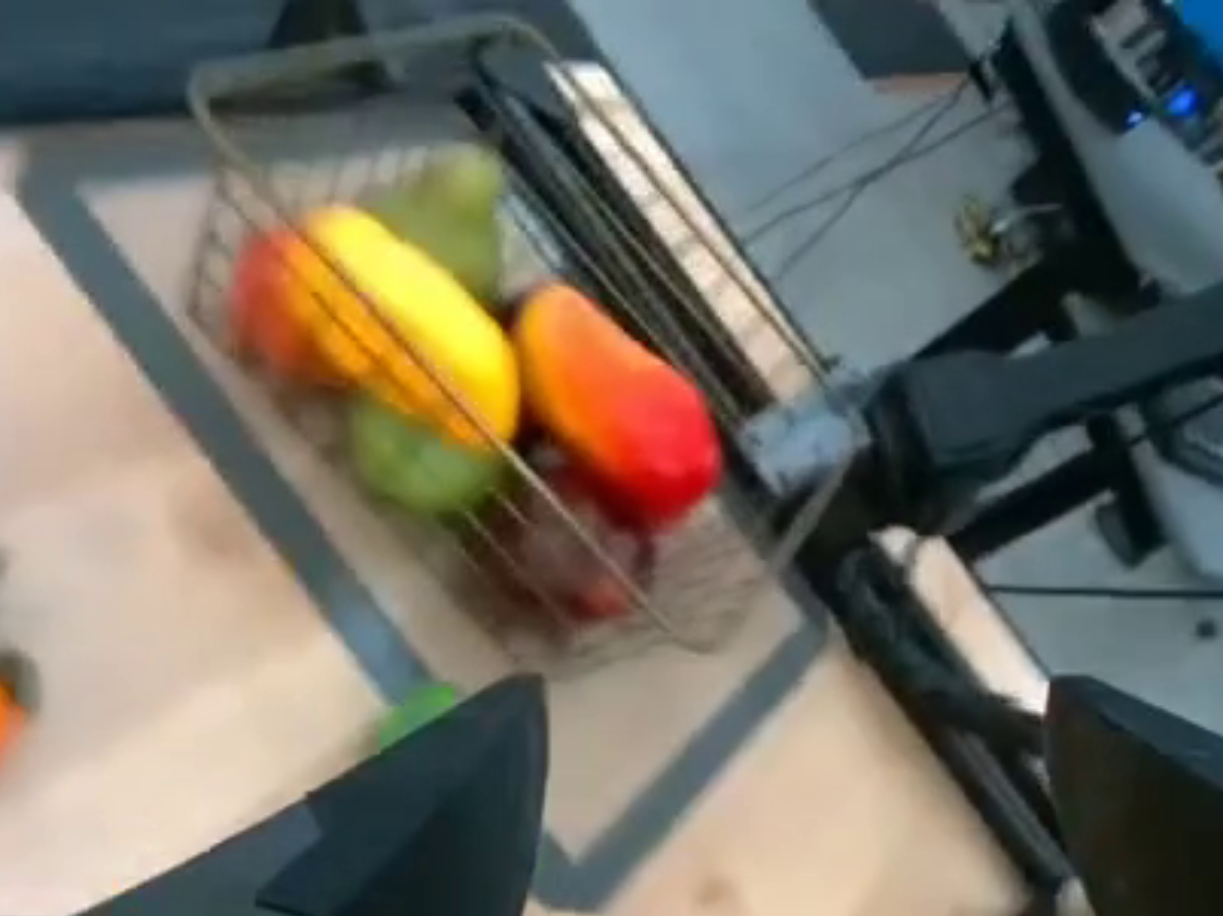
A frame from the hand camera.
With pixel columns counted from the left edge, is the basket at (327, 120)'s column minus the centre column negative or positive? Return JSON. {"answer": "negative"}
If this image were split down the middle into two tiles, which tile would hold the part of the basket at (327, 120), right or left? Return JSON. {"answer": "left"}
